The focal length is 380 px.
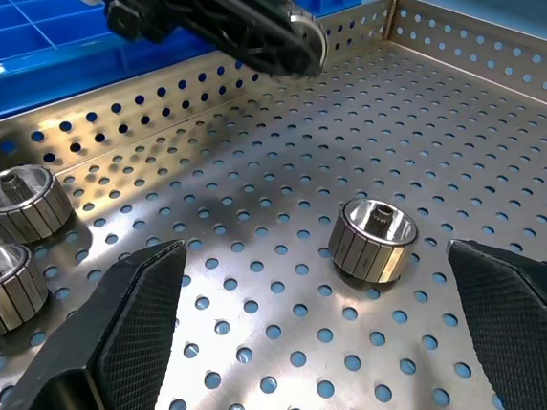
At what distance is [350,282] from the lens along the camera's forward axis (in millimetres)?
171

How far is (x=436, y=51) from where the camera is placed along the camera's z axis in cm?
33.2

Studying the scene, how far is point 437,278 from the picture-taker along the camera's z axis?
6.82 inches

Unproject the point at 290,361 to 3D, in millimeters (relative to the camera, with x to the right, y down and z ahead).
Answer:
(7, 62, 146)

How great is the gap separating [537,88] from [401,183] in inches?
6.40

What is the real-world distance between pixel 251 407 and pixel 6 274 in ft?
0.35

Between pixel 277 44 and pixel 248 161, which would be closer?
pixel 277 44

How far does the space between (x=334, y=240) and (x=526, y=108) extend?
0.21 metres

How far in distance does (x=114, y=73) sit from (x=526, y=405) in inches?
9.43

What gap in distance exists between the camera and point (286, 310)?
0.16m

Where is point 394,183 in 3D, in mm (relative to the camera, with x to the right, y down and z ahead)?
(69, -12, 216)

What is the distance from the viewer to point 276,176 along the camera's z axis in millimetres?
222

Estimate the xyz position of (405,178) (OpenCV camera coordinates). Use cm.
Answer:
(7.7, -1.5, 21.8)

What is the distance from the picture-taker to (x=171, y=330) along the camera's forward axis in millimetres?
87

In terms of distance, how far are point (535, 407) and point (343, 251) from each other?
0.10m

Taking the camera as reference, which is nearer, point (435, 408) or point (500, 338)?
point (500, 338)

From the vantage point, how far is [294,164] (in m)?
0.23

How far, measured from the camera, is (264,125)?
259mm

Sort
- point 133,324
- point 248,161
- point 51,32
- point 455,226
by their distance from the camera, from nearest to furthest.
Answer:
point 133,324, point 455,226, point 248,161, point 51,32

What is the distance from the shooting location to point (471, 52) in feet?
1.02

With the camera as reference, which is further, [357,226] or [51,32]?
[51,32]

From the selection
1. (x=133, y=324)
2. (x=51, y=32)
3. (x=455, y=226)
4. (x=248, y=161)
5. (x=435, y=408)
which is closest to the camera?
(x=133, y=324)

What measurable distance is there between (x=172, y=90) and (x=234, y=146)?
5.5 centimetres
